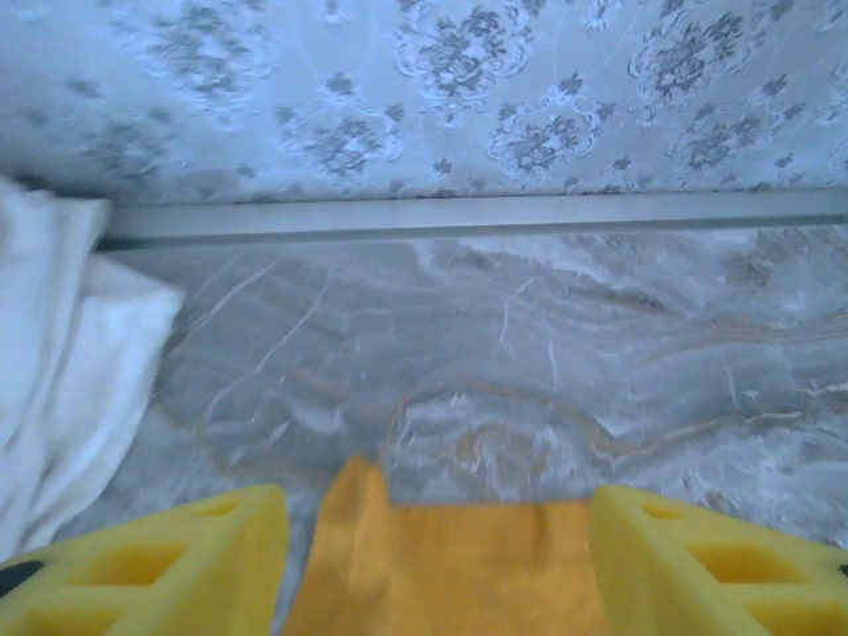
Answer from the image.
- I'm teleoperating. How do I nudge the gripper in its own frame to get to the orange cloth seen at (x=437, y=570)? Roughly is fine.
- About 0 centimeters right, 14 centimeters down and 10 centimeters forward.
